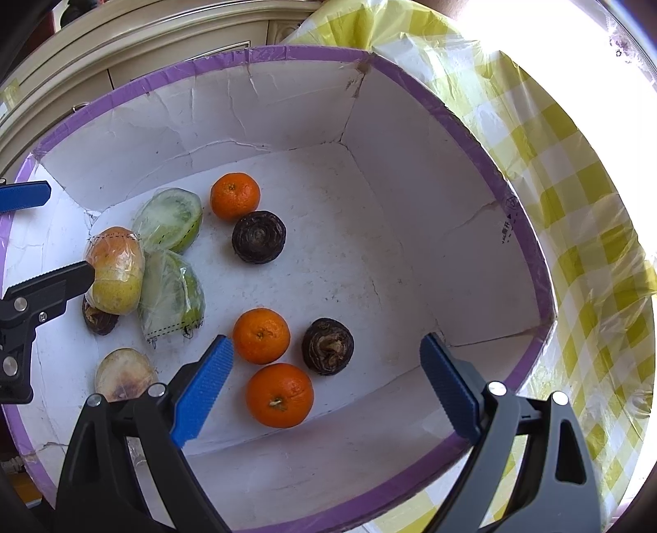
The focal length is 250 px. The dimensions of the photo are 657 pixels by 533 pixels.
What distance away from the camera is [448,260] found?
183 millimetres

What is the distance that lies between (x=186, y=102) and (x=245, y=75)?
0.165 feet

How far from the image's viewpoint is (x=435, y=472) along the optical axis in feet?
0.214

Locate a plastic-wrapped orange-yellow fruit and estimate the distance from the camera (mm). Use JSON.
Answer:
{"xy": [116, 270], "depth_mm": 120}

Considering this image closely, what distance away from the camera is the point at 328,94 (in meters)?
0.187

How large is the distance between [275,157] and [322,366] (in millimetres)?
199

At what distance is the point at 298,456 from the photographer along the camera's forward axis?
11.3 centimetres

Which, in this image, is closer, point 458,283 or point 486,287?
point 486,287

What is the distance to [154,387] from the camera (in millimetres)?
67

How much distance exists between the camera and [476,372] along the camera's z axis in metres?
0.077

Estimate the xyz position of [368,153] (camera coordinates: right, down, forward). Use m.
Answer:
(0.039, -0.113, 0.225)

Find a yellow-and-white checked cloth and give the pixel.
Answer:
[582, 213]

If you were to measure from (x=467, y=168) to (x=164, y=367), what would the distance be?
10.37 inches

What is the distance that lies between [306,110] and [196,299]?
0.606 ft

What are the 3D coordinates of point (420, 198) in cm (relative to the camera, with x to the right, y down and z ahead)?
(7.5, -5.9, 19.1)

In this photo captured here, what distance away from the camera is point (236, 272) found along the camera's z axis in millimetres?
191

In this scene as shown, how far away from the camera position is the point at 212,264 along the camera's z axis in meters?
0.189

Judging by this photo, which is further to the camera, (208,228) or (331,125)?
(331,125)
